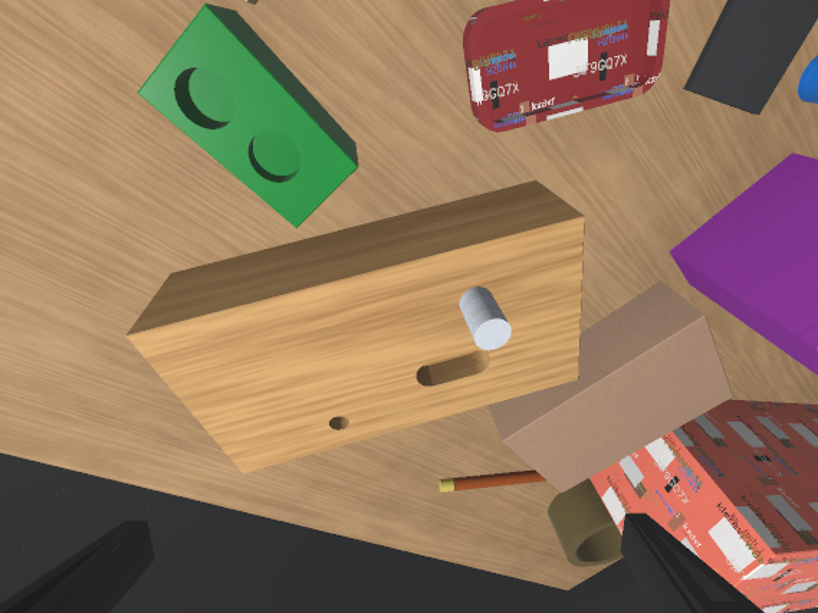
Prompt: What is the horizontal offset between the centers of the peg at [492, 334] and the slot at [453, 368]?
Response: 4.2 centimetres

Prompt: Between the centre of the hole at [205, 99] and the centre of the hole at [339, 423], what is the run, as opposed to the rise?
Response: 15.8 centimetres

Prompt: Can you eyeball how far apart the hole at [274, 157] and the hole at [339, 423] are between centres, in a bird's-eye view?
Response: 13.7 centimetres

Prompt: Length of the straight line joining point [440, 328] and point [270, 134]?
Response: 10.9 centimetres

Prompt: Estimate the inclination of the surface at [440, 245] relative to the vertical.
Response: 1 deg

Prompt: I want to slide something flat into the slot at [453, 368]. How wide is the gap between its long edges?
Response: 1.7 centimetres

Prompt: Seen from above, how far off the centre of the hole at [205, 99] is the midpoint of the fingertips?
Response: 8.9 centimetres

